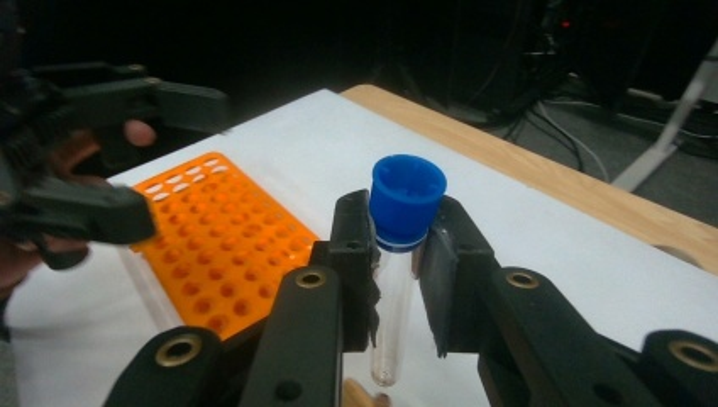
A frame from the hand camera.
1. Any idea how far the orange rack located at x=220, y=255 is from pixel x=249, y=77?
92.2 centimetres.
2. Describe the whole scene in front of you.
My dark gripper jaws are holding a clear tube with a blue cap above a table with a white surface and a wooden edge. An orange rack full of round holes sits to the left, with another dark gripper and part of a hand near it. The background is dark, with cables on the floor.
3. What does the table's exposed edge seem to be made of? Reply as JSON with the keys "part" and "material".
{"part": "table edge", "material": "wood or wood-look laminate"}
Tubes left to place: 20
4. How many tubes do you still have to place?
20 tubes
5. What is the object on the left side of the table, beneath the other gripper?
An orange rack with round holes
